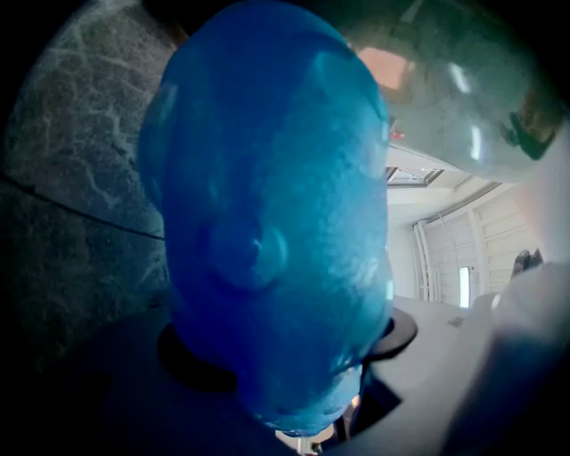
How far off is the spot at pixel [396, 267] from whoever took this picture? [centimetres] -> Depth: 233.1 centimetres.
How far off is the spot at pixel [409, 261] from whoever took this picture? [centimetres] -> Depth: 230.8 centimetres.
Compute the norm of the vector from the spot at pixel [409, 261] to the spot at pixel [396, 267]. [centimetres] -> That's roughly 37.1 centimetres.
